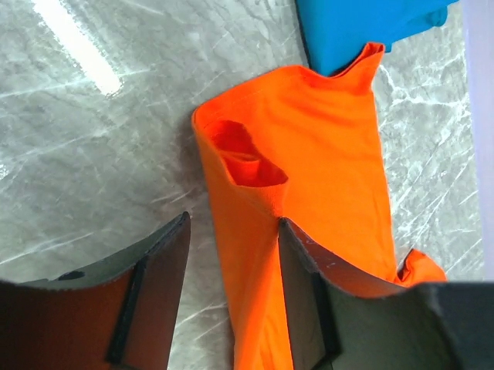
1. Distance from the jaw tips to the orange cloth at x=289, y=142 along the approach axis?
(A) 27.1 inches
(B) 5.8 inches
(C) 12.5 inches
(B)
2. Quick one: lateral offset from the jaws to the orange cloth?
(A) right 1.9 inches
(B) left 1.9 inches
(A)
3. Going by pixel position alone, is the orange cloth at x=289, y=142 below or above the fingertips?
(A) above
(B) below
(A)
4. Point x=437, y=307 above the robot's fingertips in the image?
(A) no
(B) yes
(A)
